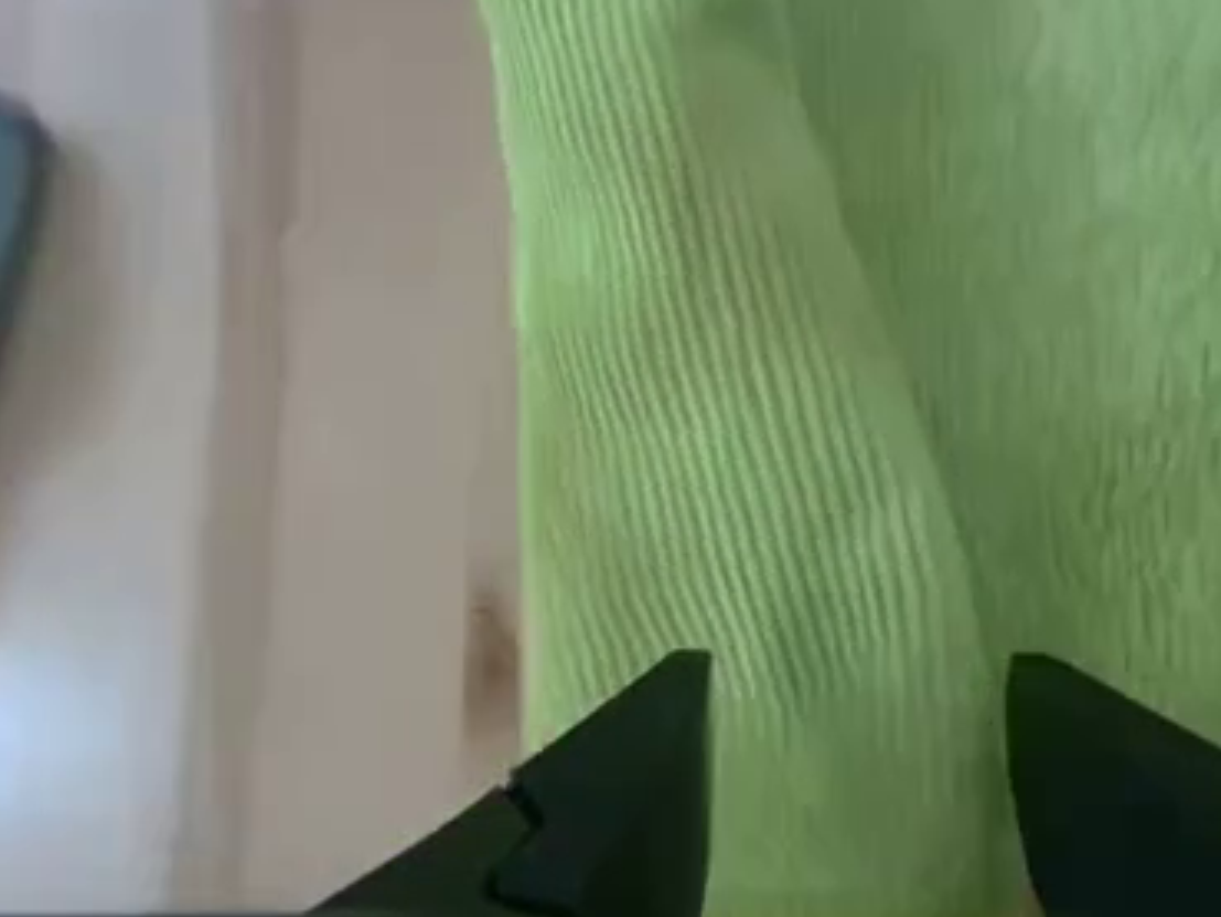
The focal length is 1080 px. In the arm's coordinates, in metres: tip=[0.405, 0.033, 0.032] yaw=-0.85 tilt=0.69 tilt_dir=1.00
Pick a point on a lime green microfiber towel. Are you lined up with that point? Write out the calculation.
Lime green microfiber towel: at (1169, 266)
Spot straight below the gripper: (864, 698)
Gap right in the picture ≈ 0.038 m
Gap up in the picture ≈ 0.052 m
Picture right, in the arm's axes = (cos(yaw), sin(yaw)) = (cos(-0.85), sin(-0.85)) = (0.660, -0.751)
Picture up, in the arm's axes = (-sin(yaw), cos(yaw)) = (0.751, 0.660)
Move = gap right * picture right + gap up * picture up = 0.038 * (0.660, -0.751) + 0.052 * (0.751, 0.660) = (0.064, 0.006) m
Target = tip + move = (0.405, 0.033) + (0.064, 0.006) = (0.469, 0.039) m
Length of the move = sqrt(0.064^2 + 0.006^2) = 0.064 m
Lined up (within 0.02 m)? 0.064 >= 0.02, so no
